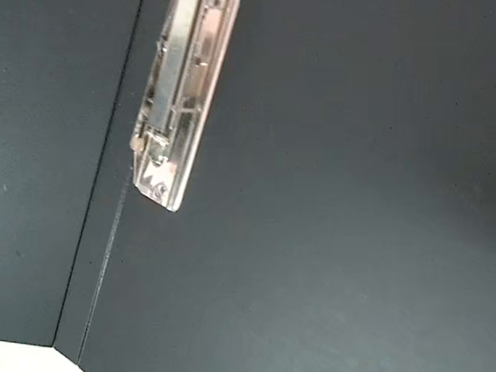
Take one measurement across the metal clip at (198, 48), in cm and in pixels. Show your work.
Actual span ~ 3.0 cm
Edge pixels: (159, 39), (224, 54)
Span in the image = sqrt((224 - 159)**2 + (54 - 39)**2) = 67 px
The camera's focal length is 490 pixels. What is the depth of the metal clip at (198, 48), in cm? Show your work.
Distance = focal length * actual span / span in the image = 490 * 3.0 / 67 = 21.9 cm
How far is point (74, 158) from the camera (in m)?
0.26
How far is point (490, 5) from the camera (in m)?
0.17
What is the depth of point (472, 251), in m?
0.17
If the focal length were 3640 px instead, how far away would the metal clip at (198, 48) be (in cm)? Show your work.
Distance = focal length * actual span / span in the image = 3640 * 3.0 / 67 = 163.0 cm
